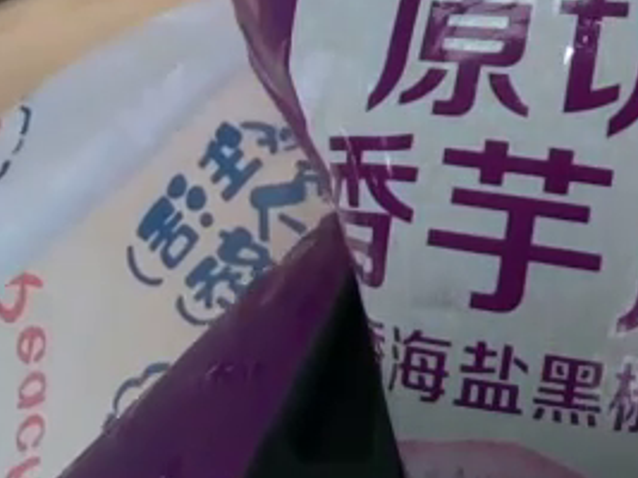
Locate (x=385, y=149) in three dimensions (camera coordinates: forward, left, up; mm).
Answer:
(73, -6, 8)

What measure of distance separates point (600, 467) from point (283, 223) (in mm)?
248

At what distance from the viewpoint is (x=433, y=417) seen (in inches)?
2.80

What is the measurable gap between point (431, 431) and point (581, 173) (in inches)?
1.07

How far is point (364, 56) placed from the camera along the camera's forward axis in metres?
0.076

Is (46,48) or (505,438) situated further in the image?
(46,48)

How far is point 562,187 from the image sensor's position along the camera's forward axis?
68 mm

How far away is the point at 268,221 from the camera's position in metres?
0.312

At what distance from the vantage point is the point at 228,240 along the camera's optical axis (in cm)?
30.8

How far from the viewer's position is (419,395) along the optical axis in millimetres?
72

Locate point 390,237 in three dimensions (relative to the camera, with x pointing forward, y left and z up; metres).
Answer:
(0.073, -0.007, 0.000)

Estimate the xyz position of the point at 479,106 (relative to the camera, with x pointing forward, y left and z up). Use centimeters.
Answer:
(6.9, -1.4, 1.2)

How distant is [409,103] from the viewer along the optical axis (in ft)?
0.237

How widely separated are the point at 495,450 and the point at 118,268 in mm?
225

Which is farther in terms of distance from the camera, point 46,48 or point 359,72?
point 46,48

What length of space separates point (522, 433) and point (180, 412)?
67 millimetres

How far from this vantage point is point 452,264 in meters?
0.070

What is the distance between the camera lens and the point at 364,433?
82 mm
